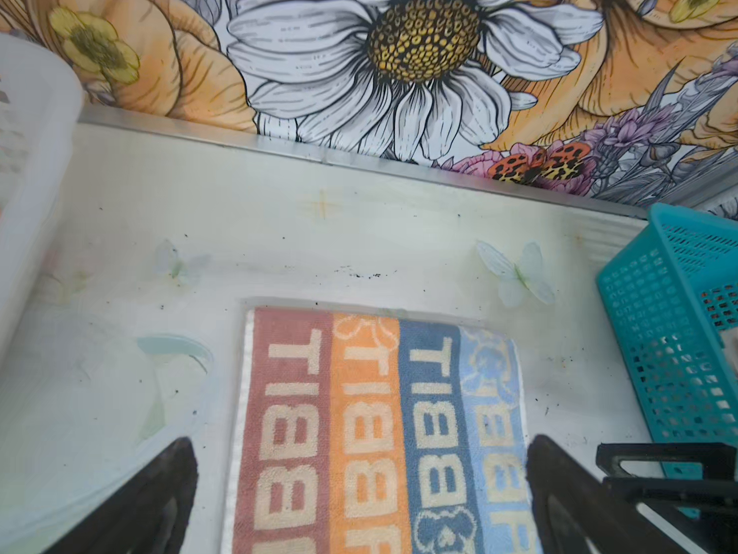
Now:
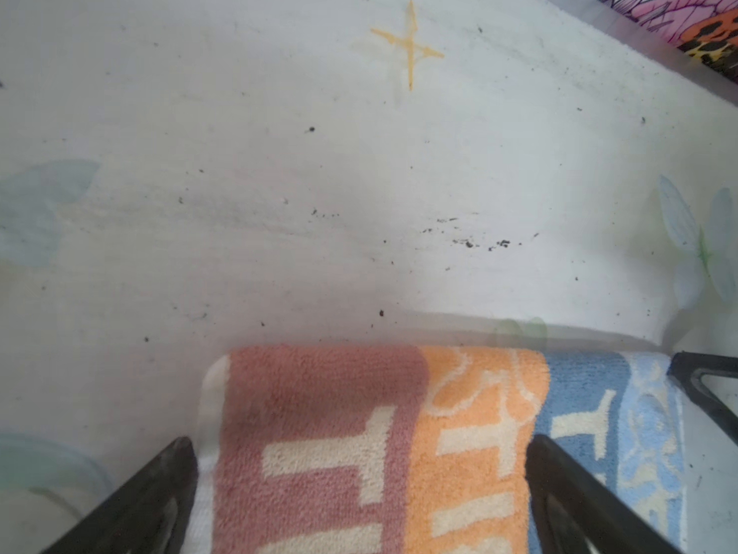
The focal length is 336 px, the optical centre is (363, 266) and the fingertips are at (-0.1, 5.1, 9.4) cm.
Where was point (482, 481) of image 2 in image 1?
[371, 375]
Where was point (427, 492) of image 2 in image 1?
[340, 374]
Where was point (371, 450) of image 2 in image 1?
[313, 351]
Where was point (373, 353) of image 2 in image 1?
[311, 312]
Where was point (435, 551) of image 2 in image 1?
[347, 401]
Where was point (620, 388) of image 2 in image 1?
[455, 338]
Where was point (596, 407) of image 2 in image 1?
[441, 348]
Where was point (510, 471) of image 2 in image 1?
[387, 373]
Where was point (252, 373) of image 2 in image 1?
[263, 316]
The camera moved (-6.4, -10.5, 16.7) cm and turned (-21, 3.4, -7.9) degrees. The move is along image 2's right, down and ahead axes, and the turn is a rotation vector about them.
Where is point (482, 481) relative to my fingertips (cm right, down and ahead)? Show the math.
Match in image 1: (371, 375)
Lens distortion: small
With the camera's turn undone = (371, 375) rotated by (21, -3.4, 7.9) degrees = (345, 247)
Disparity in y = 247 - 481 = -234 px
Pixels from centre = 247 - 266 = -19 px
Depth = (focal length × move down - pixels from centre × move ahead) / disparity = (336 × (-10.5) - (-19) × 16.7) / (-234) = (-3528 - (-317.3)) / (-234) = -3210.7 / (-234) = 13.7 cm
Right of the camera ≈ 4.9 cm
Down from the camera ≈ 8.2 cm
Offset = (right, down, depth) - fingertips = (4.9, 8.2, 13.7) - (-0.1, 5.1, 9.4) = (5.0, 3.1, 4.3) cm
Between the fingers? no
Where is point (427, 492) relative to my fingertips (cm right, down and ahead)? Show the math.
Match in image 1: (340, 374)
Lens distortion: small
With the camera's turn undone = (340, 374) rotated by (21, -3.4, 7.9) degrees = (315, 243)
Disparity in y = 243 - 492 = -249 px
Pixels from centre = 243 - 266 = -23 px
Depth = (focal length × move down - pixels from centre × move ahead) / disparity = (336 × (-10.5) - (-23) × 16.7) / (-249) = (-3528 - (-384.1)) / (-249) = -3143.9 / (-249) = 12.6 cm
Right of the camera ≈ 2.4 cm
Down from the camera ≈ 7.9 cm
Offset = (right, down, depth) - fingertips = (2.4, 7.9, 12.6) - (-0.1, 5.1, 9.4) = (2.5, 2.8, 3.2) cm
Between the fingers? no
